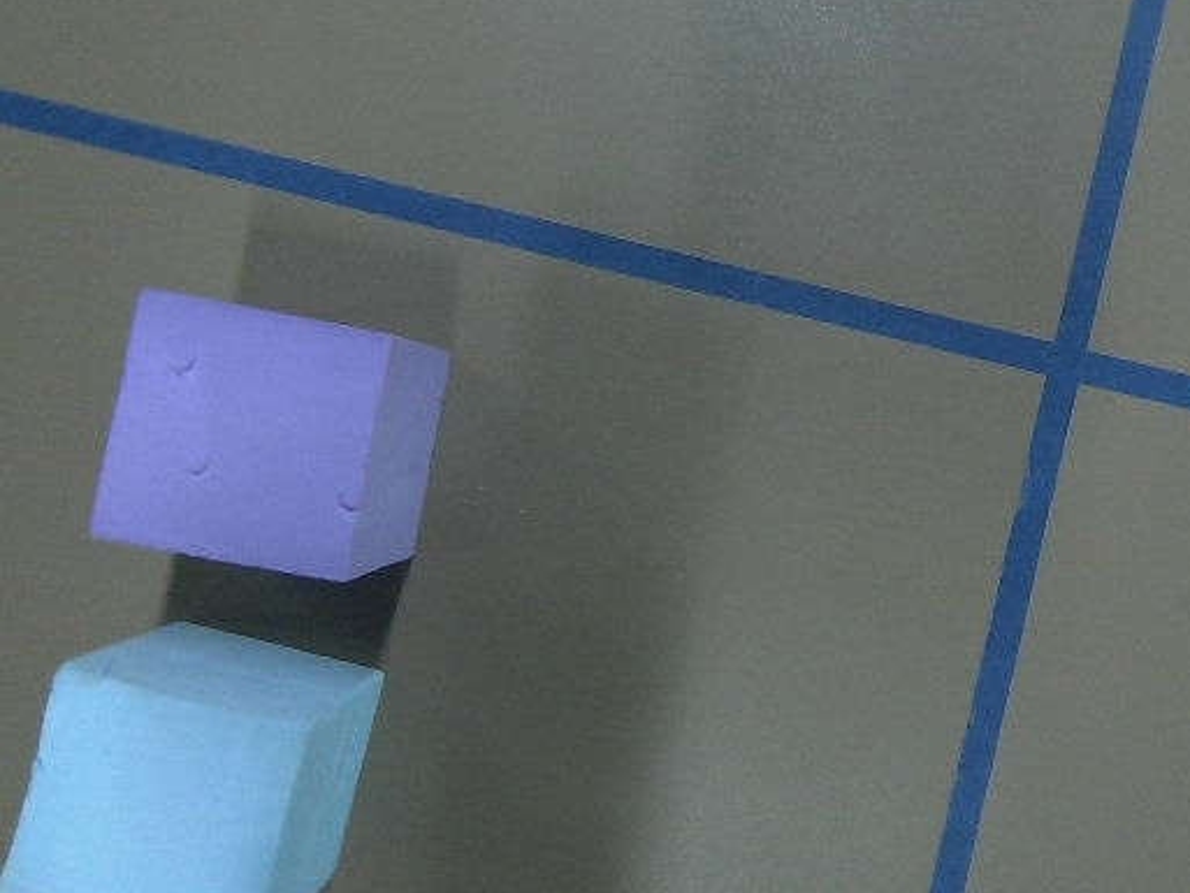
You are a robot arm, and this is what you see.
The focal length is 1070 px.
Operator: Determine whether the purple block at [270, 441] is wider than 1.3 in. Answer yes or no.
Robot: yes
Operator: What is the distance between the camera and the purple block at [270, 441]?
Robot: around 10.1 in
